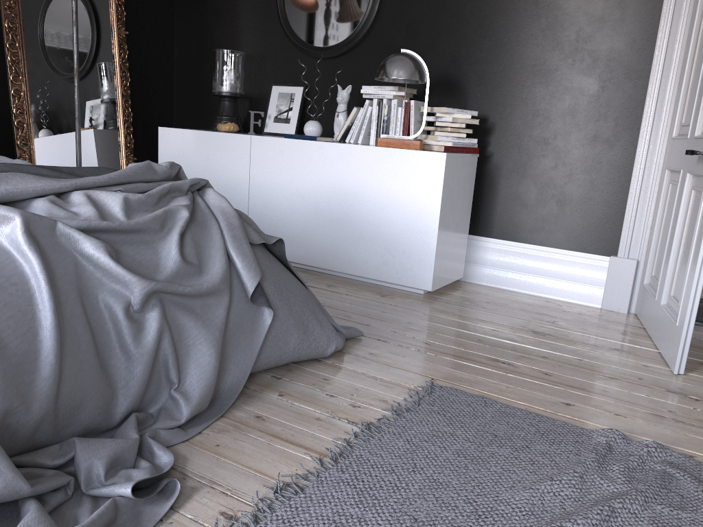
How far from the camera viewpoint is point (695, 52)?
127 inches

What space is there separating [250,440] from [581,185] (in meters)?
2.82

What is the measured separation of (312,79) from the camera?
4697 millimetres

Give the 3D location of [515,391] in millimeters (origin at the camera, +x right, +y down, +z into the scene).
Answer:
(662, 467, 2452)

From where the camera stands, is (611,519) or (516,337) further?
(516,337)

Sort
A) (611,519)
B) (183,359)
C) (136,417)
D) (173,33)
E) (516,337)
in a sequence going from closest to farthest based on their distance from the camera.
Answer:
(611,519) → (136,417) → (183,359) → (516,337) → (173,33)

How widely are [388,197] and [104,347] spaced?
7.56 ft

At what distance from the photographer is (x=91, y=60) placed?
4.60 m

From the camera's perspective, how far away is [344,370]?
2.53m

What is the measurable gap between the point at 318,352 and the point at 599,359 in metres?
1.37

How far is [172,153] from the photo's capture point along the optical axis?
4.68 metres

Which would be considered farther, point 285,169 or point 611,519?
point 285,169

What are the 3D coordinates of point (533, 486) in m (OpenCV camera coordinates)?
(0.52, 0.61, 1.76)

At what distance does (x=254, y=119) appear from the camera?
5.05 meters

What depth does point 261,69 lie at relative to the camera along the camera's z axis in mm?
4925

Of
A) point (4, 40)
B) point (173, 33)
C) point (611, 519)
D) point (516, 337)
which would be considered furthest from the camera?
point (173, 33)

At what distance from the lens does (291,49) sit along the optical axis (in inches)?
187

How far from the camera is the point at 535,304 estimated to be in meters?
3.81

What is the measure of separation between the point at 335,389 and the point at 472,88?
2.58m

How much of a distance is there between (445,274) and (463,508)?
7.79 feet

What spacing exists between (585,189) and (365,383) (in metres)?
2.21

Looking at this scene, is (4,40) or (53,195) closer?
(53,195)

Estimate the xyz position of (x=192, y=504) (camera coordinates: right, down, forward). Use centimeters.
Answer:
(-41, 59, 158)
